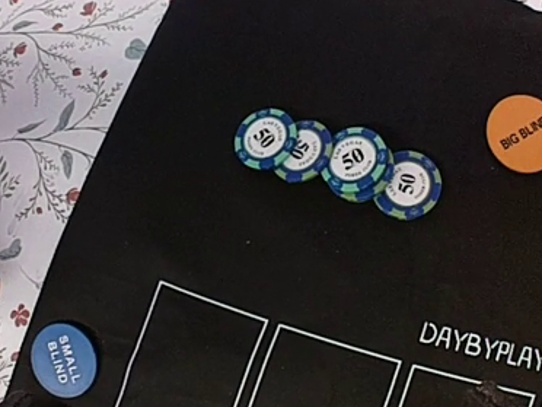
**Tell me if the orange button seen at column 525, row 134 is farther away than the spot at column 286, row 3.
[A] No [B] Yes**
[A]

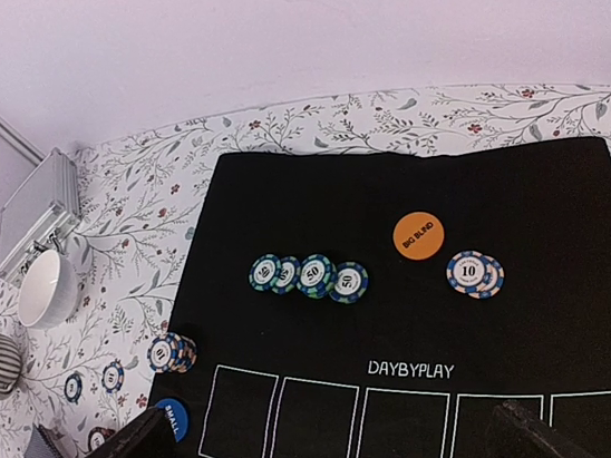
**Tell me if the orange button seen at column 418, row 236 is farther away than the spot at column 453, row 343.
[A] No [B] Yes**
[B]

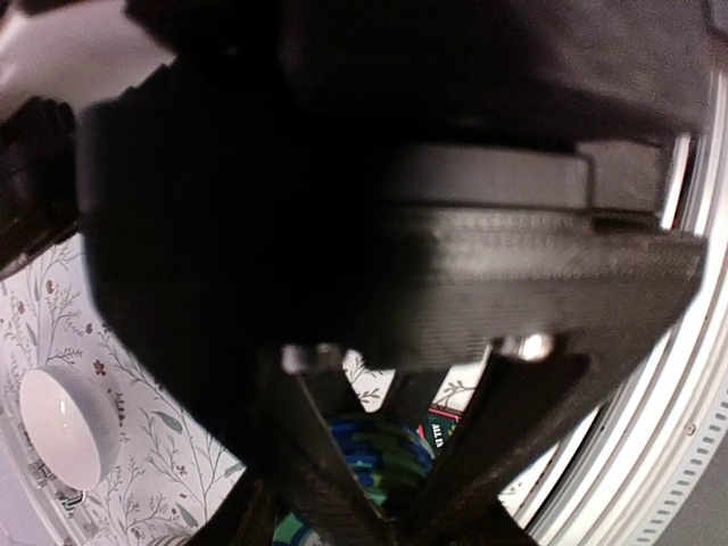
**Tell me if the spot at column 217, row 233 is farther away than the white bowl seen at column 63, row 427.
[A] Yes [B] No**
[B]

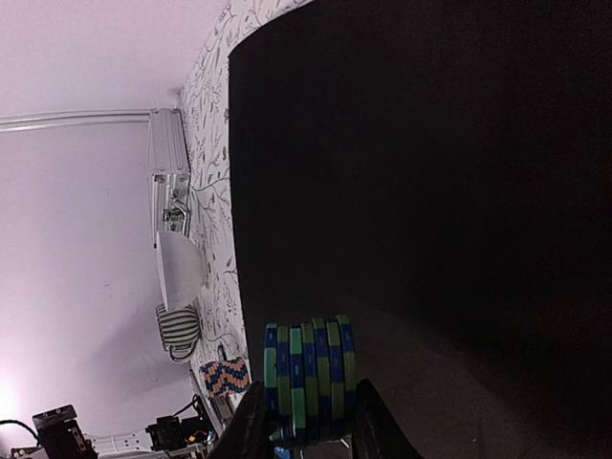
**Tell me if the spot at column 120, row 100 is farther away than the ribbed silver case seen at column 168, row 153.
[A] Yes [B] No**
[A]

